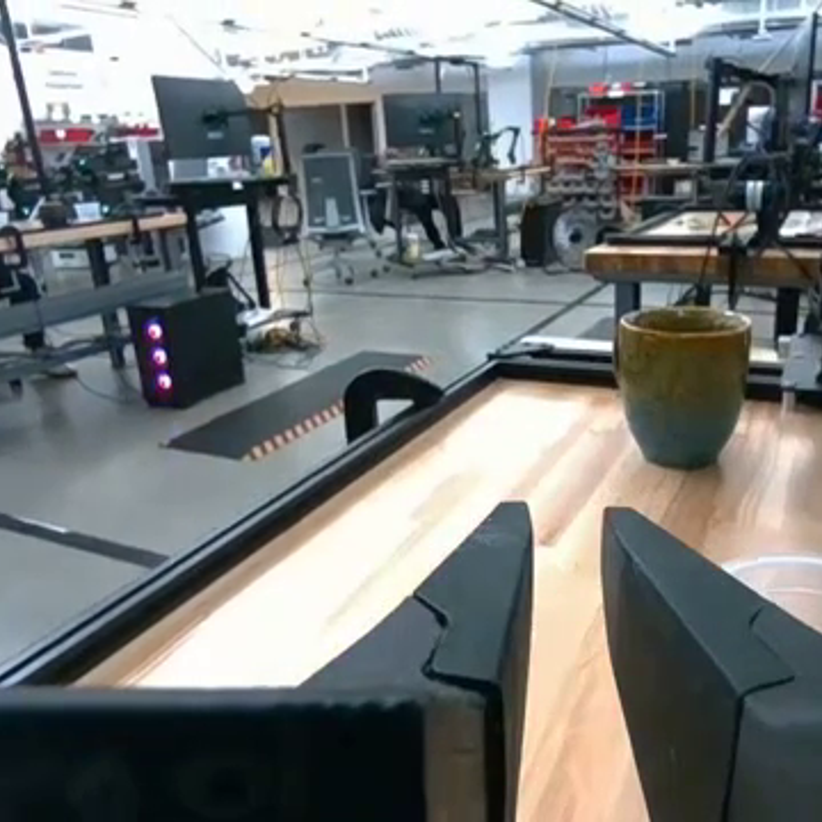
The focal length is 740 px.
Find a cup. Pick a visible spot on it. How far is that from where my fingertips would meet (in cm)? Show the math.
Where the fingertips would meet: pixel (576, 546), depth ≈ 11.0 cm
Cup: pixel (681, 345), depth ≈ 62.7 cm
Forward = object depth − fingertip depth = 62.7 − 11.0 = 51.7 cm
Right of the fingertips ≈ 13.7 cm
Down from the fingertips ≈ -7.9 cm
Distance = √(forward² + right² + down²) = √(51.7² + 13.7² + (-7.9)²) = 54.1 cm
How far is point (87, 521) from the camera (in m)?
2.712
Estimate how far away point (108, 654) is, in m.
0.440
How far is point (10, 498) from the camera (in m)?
2.905
